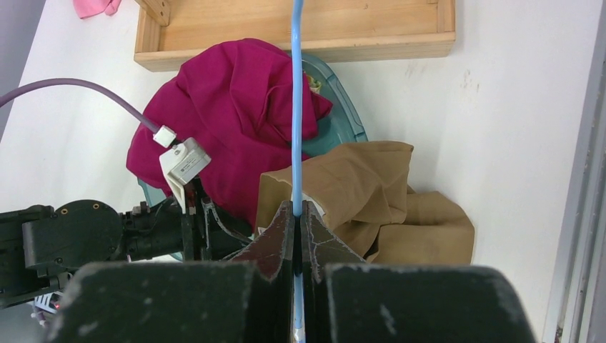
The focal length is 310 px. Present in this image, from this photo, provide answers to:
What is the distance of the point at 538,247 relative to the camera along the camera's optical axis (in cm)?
45.5

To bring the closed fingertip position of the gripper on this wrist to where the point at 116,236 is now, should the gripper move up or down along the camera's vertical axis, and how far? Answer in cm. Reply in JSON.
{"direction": "down", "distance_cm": 4.3}

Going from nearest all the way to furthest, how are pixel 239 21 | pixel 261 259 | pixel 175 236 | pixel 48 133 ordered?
1. pixel 261 259
2. pixel 175 236
3. pixel 239 21
4. pixel 48 133

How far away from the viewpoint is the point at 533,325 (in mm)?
444

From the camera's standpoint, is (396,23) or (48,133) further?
(48,133)

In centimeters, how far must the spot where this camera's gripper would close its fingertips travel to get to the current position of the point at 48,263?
23.3

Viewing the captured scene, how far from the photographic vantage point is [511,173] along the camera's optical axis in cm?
47.5

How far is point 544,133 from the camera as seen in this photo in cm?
47.2

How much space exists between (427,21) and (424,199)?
0.998 feet

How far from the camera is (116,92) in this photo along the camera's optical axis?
64.9 cm

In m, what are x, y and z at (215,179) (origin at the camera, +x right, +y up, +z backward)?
(-0.127, -0.009, -0.455)

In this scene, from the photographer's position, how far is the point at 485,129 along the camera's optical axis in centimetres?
49.0

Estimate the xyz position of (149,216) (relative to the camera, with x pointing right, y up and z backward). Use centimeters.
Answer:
(-16.7, -4.8, -33.8)

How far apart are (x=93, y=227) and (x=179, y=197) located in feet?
0.263

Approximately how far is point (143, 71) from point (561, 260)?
812mm

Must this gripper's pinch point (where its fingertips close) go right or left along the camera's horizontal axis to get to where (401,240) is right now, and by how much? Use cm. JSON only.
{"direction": "right", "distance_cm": 14.5}

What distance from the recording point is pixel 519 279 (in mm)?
454

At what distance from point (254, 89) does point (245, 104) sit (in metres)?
0.026

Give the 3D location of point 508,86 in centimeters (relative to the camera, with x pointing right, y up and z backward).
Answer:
(33.3, 13.9, -49.2)

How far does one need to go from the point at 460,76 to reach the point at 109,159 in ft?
2.239

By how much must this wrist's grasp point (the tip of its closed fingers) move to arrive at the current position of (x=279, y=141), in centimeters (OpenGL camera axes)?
(-3.2, 6.5, -32.2)

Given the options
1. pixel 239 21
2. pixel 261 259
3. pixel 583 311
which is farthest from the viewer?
pixel 239 21

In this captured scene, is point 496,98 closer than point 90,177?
Yes

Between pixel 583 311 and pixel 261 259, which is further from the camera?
pixel 583 311

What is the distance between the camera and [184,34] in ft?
2.051

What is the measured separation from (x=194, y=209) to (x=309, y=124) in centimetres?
24.0

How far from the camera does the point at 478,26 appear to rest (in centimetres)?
51.4
